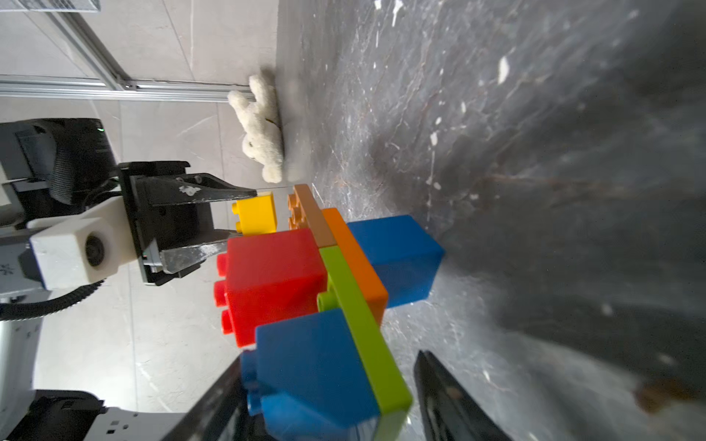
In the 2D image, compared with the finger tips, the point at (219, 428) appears lower.
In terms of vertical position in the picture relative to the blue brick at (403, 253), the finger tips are further down.
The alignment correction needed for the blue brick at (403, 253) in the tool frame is 2.8 centimeters right and 2.4 centimeters up.
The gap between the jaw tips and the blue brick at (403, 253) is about 5.1 centimeters.
